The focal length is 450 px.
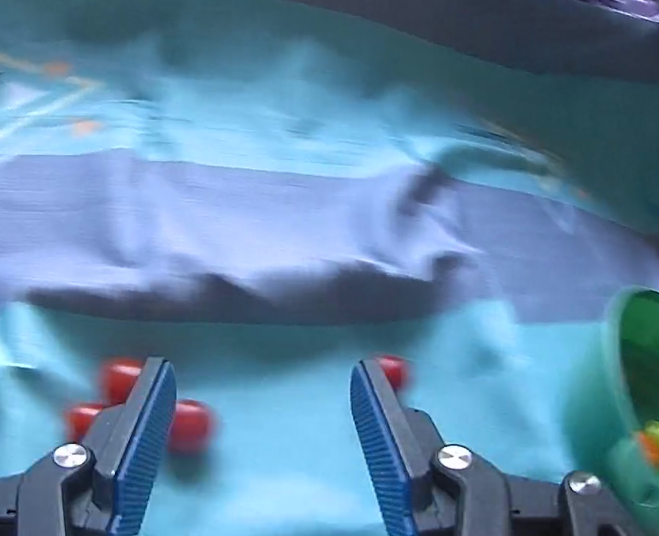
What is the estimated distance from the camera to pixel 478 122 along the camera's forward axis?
54.5 centimetres

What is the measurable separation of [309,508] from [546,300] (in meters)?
0.271

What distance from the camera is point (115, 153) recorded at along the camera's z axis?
0.308 meters

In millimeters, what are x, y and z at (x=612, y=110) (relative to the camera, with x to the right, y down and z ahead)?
(453, -237, 576)

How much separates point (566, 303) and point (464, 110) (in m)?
0.293

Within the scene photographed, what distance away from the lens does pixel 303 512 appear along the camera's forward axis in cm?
20.4

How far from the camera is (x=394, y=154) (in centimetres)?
41.3

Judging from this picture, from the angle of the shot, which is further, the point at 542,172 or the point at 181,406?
the point at 542,172

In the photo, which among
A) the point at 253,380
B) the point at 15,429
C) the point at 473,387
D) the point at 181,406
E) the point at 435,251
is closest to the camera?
the point at 15,429

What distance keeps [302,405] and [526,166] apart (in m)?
0.420

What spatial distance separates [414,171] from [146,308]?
253 mm

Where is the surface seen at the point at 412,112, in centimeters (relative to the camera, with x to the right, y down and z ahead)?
(9.9, -17.7, 49.5)

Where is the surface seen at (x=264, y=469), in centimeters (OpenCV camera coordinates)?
(-3.1, 10.3, 21.4)

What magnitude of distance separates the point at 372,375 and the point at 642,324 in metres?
0.340

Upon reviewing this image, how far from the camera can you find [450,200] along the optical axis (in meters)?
0.400

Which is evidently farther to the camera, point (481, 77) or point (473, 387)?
point (481, 77)

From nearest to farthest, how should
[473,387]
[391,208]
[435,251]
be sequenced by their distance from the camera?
[473,387]
[435,251]
[391,208]

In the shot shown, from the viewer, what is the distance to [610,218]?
1.769ft

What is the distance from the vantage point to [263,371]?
0.812 ft

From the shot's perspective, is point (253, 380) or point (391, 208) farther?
point (391, 208)

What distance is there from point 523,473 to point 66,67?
508mm

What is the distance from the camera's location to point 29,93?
0.329m

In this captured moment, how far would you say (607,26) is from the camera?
493 mm
